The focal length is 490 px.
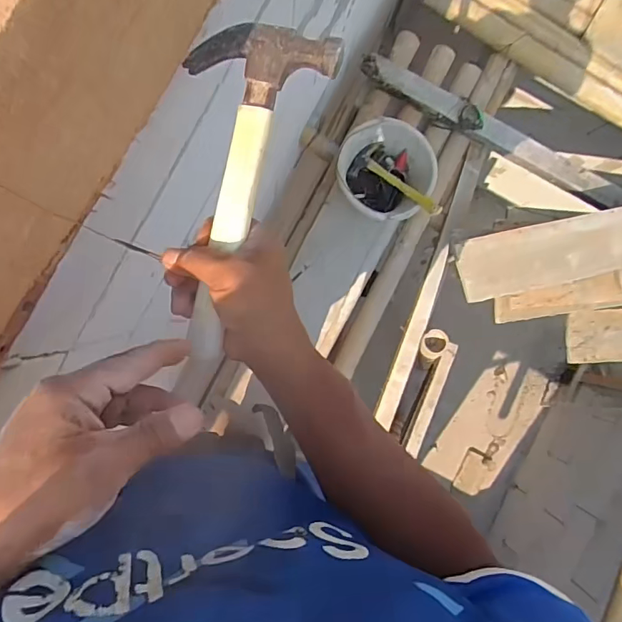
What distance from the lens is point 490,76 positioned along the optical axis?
5.182ft

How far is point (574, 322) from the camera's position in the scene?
1570mm

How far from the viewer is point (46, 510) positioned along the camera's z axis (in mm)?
229

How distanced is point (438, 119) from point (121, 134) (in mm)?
1346

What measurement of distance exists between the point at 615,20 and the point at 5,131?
193.8cm

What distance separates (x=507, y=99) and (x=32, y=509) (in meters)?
2.819

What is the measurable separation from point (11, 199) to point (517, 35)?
169.1 cm

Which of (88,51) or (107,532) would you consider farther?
(107,532)

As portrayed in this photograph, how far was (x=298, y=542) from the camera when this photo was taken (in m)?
0.284

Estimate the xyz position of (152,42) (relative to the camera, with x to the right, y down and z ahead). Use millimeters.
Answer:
(-96, -163, 298)

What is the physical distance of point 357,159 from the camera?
4.504 ft

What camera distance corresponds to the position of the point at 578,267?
4.303ft

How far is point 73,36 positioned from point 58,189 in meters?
0.094

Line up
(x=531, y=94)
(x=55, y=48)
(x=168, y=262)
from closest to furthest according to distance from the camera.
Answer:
(x=55, y=48)
(x=168, y=262)
(x=531, y=94)

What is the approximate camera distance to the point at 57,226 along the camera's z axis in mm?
304

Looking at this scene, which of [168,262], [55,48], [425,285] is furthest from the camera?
[425,285]

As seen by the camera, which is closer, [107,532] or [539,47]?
[107,532]

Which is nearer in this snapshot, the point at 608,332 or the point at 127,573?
the point at 127,573

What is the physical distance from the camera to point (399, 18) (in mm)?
2249

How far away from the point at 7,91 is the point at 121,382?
0.154 meters

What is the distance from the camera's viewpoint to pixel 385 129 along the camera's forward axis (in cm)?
138.9

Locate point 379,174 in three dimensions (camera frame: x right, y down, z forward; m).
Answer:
(0.187, -0.370, 1.329)

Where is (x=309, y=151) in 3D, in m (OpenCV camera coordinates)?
(-0.003, -0.497, 1.532)
